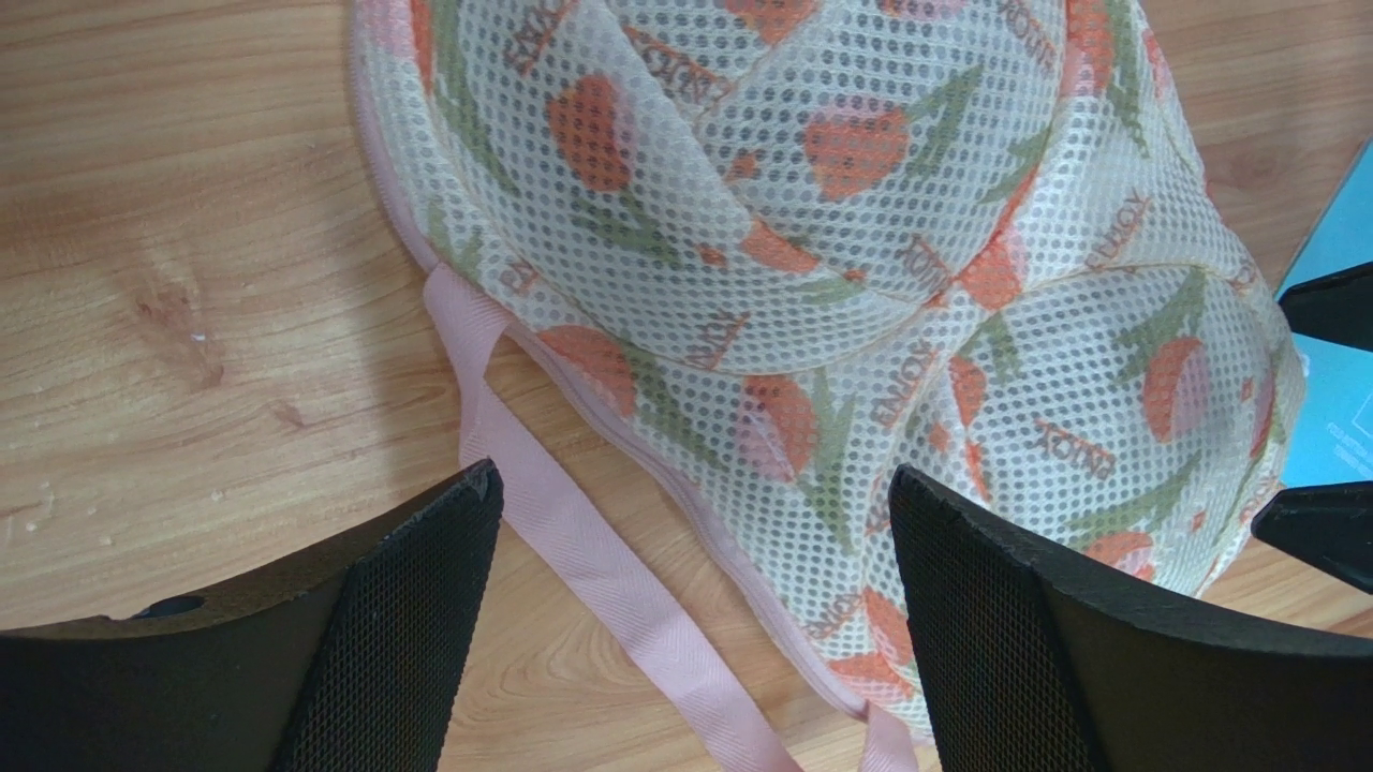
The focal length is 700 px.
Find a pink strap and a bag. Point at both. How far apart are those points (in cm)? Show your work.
Pink strap: pixel (555, 518), depth ≈ 19.3 cm
Bag: pixel (827, 223), depth ≈ 14.3 cm
Gap across the image ≈ 9.6 cm
Depth gap = 19.3 − 14.3 = 5.0 cm
Straight-line distance = √(gap across the image² + depth gap²) = √(9.6² + 5.0²) = 10.8 cm
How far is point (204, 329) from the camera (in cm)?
16.2
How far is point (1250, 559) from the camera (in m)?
0.267
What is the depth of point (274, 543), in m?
0.177
